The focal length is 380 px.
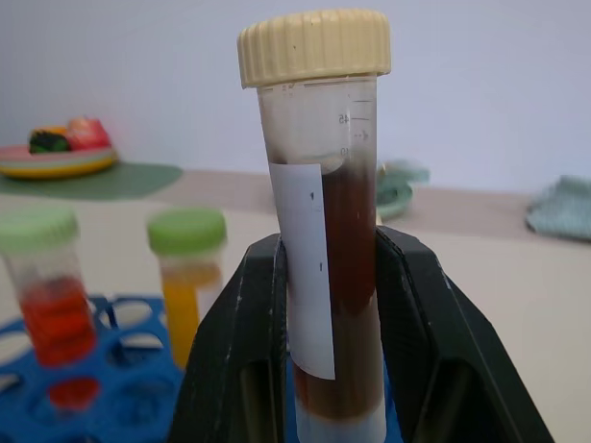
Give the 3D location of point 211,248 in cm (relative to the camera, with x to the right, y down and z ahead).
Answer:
(-3.6, 1.2, 16.4)

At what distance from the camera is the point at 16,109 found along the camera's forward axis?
79.4 cm

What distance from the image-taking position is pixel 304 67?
2.79 inches

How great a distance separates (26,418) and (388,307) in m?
0.167

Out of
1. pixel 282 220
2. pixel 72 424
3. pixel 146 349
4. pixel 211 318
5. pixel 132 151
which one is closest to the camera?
pixel 211 318

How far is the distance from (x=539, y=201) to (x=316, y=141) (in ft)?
1.658

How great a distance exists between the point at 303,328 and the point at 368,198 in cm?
3.5

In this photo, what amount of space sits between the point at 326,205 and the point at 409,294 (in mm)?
24

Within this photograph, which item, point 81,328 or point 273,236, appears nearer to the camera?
point 273,236

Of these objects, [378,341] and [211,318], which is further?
[378,341]

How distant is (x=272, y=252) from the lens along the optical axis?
86mm

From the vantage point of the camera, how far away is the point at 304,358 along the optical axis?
0.311ft

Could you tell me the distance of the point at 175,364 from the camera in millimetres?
185

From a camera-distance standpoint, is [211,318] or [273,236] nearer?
[211,318]

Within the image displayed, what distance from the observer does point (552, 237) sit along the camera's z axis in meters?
0.435

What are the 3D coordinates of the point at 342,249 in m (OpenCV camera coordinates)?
(0.010, 0.006, 0.083)

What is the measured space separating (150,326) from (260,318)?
0.545ft

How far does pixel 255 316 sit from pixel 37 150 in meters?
0.775

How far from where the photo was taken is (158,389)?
6.81 inches

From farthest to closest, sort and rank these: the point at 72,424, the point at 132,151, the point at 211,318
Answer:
the point at 132,151, the point at 72,424, the point at 211,318

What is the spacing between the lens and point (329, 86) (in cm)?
7.3

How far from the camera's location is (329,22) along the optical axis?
0.068 m

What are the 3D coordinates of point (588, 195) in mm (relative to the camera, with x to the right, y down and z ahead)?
(339, -30, 433)
